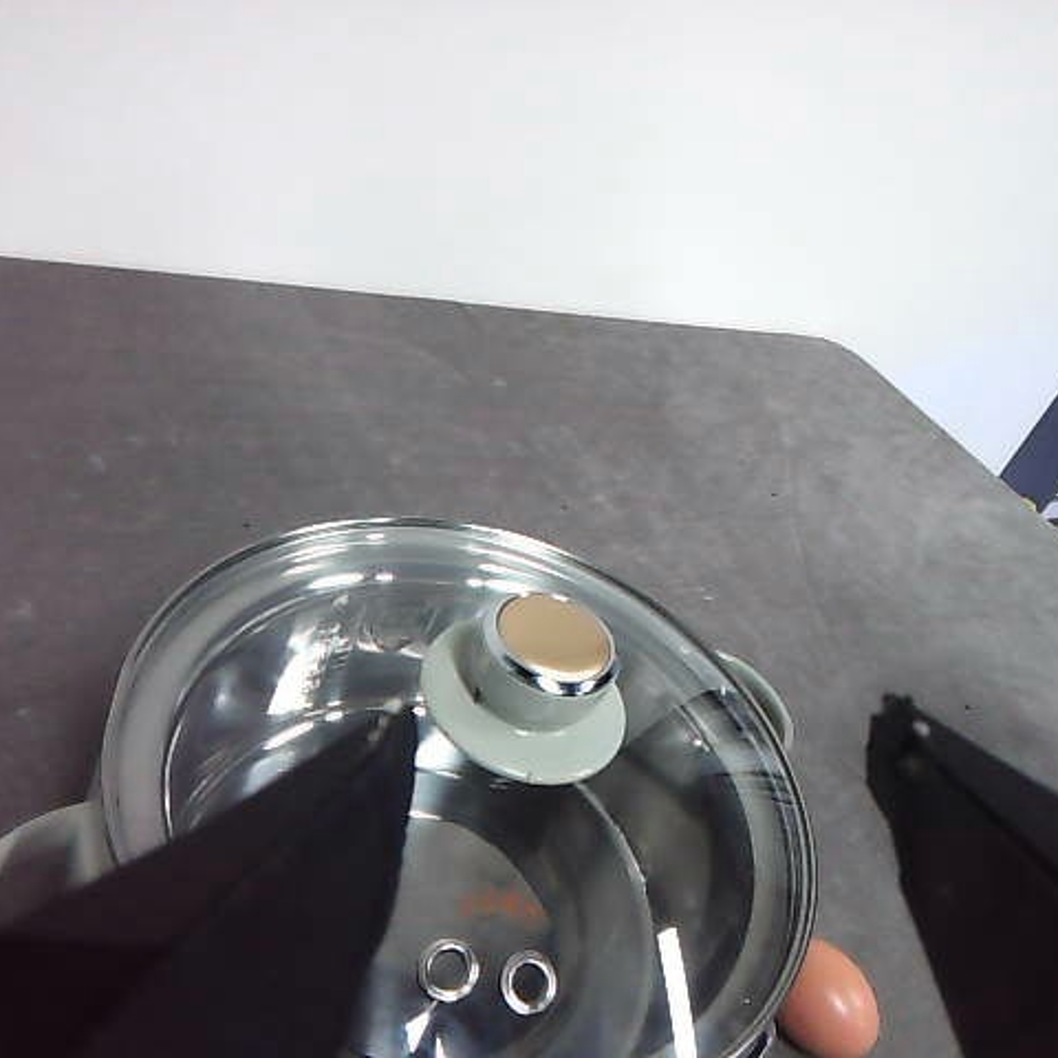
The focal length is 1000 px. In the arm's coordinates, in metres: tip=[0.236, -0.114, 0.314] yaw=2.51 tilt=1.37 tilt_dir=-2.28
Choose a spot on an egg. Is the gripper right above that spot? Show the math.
Egg: at (829, 1015)
Spot straight below the gripper: below the image
Gap right in the image ≈ 0.189 m
Gap up in the image ≈ 0.155 m
Image right, in the arm's axes = (cos(yaw), sin(yaw)) = (cos(2.51), sin(2.51)) = (-0.807, 0.590)
Image up, in the arm's axes = (-sin(yaw), cos(yaw)) = (-0.590, -0.807)
Move = gap right × image right + gap up × image up = 0.189 × (-0.807, 0.590) + 0.155 × (-0.590, -0.807) = (-0.244, -0.014) m
New position = tip + move = (0.236, -0.114) + (-0.244, -0.014) = (-0.008, -0.128) m
Length of the move = √((-0.244)² + (-0.014)²) = 0.244 m
Lined up (within 0.02 m)? 0.244 ≥ 0.02, so no
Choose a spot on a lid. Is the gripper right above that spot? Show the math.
Lid: at (609, 882)
Spot straight below the gripper: below the image
Gap right in the image ≈ 0.075 m
Gap up in the image ≈ 0.164 m
Image right, in the arm's axes = (cos(yaw), sin(yaw)) = (cos(2.51), sin(2.51)) = (-0.807, 0.590)
Image up, in the arm's axes = (-sin(yaw), cos(yaw)) = (-0.590, -0.807)
Move = gap right × image right + gap up × image up = 0.075 × (-0.807, 0.590) + 0.164 × (-0.590, -0.807) = (-0.157, -0.088) m
New position = tip + move = (0.236, -0.114) + (-0.157, -0.088) = (0.079, -0.202) m
Length of the move = √((-0.157)² + (-0.088)²) = 0.180 m
Lined up (within 0.02 m)? 0.180 ≥ 0.02, so no
